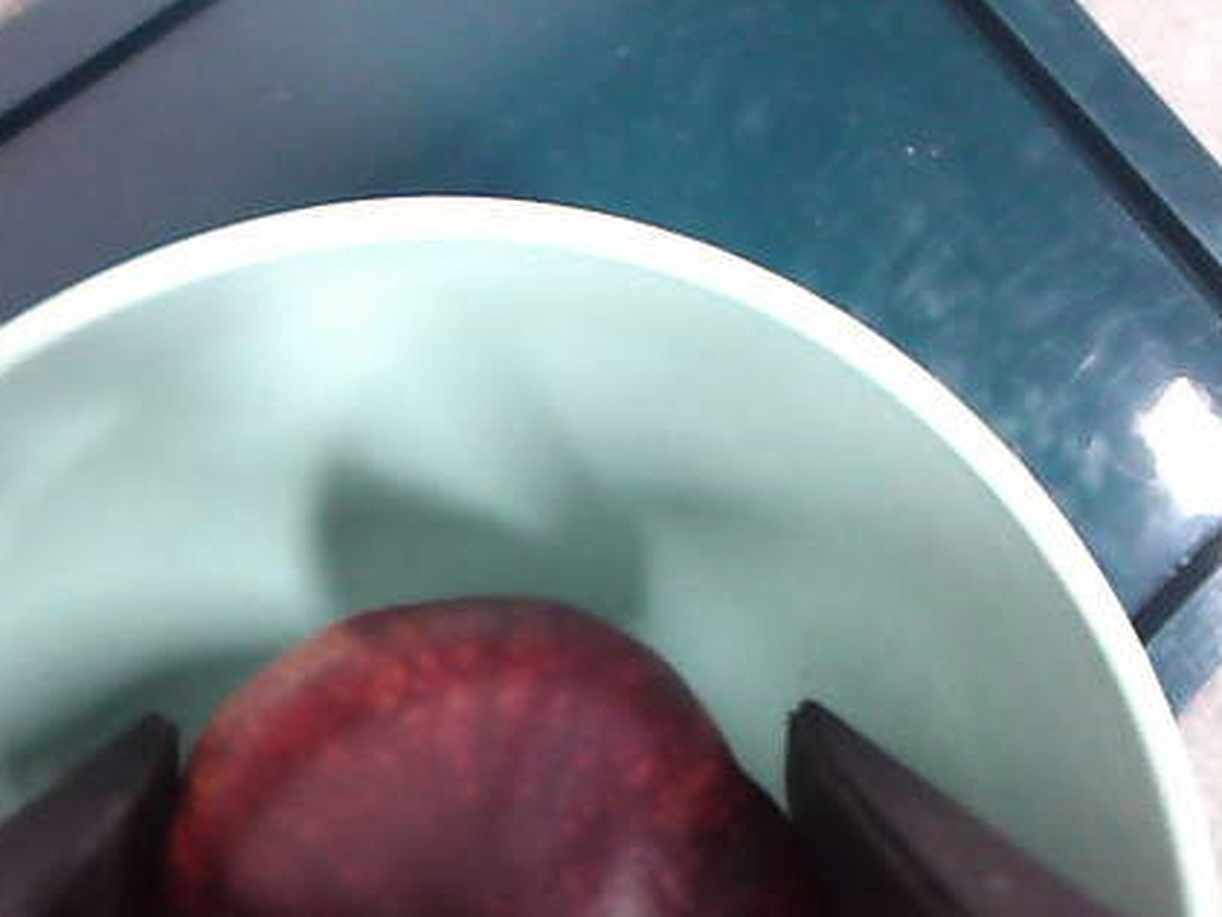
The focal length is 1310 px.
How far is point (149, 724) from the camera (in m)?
0.119
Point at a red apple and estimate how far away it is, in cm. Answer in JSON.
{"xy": [483, 886], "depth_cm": 9.1}
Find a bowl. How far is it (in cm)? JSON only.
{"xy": [309, 416], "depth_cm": 13.4}
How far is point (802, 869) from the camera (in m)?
0.105
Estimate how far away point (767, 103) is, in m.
0.185
